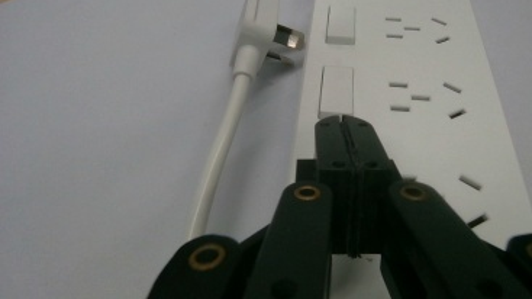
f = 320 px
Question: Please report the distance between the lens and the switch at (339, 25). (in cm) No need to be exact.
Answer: 16

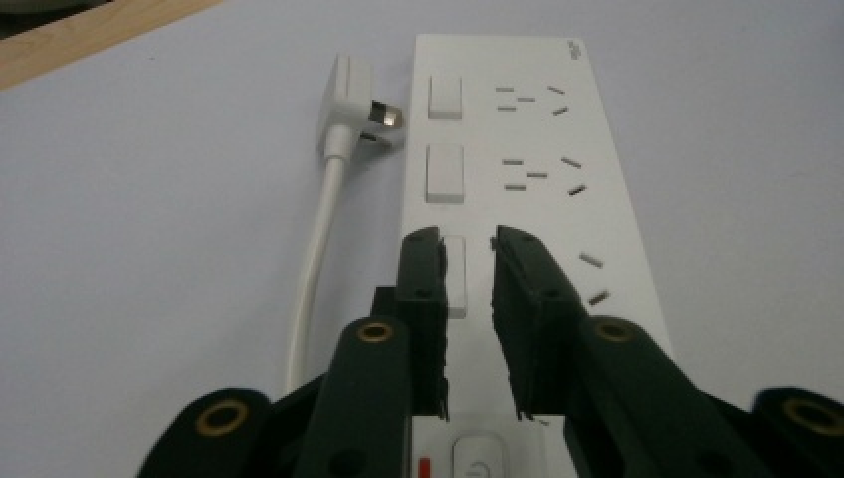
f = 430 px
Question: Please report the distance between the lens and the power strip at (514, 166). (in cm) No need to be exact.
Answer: 17

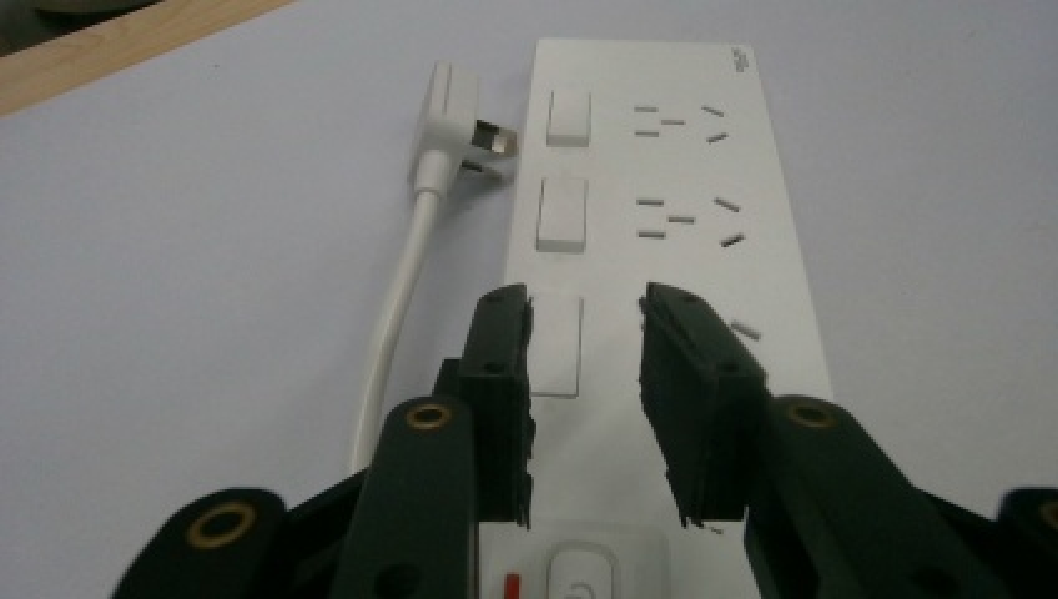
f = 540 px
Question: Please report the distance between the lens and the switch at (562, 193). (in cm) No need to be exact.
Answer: 17

